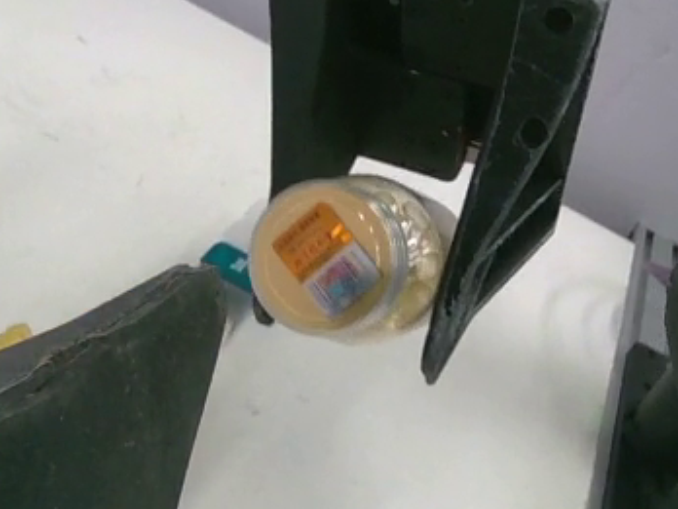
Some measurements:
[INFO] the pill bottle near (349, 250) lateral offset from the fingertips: 0.023 m to the left
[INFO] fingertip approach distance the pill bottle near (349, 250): 0.029 m
